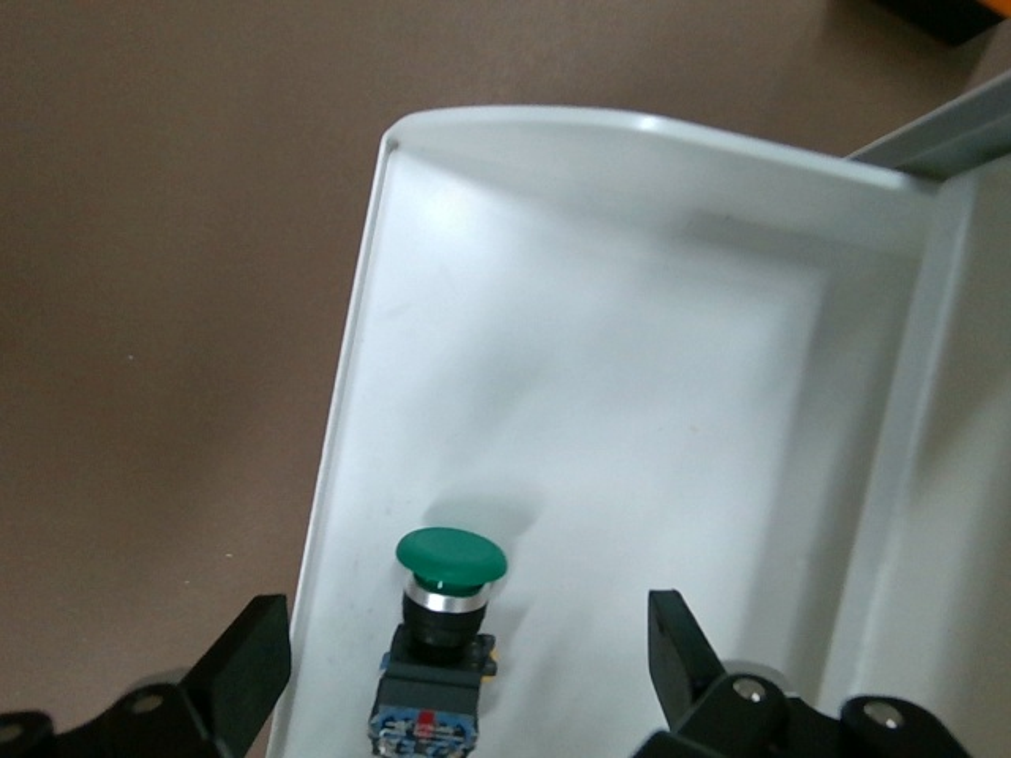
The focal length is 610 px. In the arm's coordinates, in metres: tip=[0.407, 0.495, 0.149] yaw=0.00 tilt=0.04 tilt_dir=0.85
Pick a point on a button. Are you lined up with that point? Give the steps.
Button: at (444, 634)
Where the gripper would land: (472, 551)
Error right in the picture ≈ -0.010 m
Error up in the picture ≈ -0.027 m
Picture right, in the arm's axes = (cos(yaw), sin(yaw)) = (cos(0.00), sin(0.00)) = (1.000, 0.000)
Picture up, in the arm's axes = (-sin(yaw), cos(yaw)) = (0.000, 1.000)
Move = error right × picture right + error up × picture up = -0.010 × (1.000, 0.000) + (-0.027) × (0.000, 1.000) = (-0.010, -0.027) m
New position = tip + move = (0.407, 0.495) + (-0.010, -0.027) = (0.397, 0.468) m
Length of the move = √((-0.010)² + (-0.027)²) = 0.029 m
Lined up (within 0.02 m)? 0.029 ≥ 0.02, so no
